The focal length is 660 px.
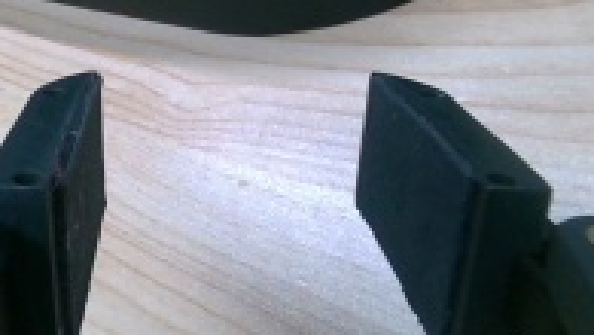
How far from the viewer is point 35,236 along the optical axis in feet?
0.234

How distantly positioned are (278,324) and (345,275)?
0.017m

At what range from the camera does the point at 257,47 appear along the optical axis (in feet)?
0.591

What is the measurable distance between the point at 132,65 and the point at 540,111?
0.347 ft

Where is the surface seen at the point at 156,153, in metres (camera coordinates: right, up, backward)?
(-0.036, 0.003, -0.167)

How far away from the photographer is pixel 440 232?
86mm

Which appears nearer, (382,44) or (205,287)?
(205,287)

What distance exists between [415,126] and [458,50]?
81 mm

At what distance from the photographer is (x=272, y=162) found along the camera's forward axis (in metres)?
0.159

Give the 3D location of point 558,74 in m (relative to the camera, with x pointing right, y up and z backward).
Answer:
(0.057, 0.021, -0.158)

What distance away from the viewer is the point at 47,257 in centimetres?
7.2

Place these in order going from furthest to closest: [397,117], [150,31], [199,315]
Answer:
[150,31]
[199,315]
[397,117]

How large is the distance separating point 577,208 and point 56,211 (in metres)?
0.105

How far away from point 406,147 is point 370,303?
5.2 cm

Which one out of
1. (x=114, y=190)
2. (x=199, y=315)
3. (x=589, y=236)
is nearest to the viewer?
(x=589, y=236)

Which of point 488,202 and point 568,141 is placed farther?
point 568,141

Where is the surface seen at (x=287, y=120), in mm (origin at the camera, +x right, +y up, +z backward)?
(-3, 12, -165)

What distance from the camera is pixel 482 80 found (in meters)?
0.161

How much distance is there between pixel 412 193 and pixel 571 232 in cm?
2.1

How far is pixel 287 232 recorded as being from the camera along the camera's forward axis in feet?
0.490

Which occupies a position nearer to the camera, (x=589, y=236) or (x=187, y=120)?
(x=589, y=236)

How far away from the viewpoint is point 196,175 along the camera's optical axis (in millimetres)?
162

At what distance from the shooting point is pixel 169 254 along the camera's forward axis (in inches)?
5.97
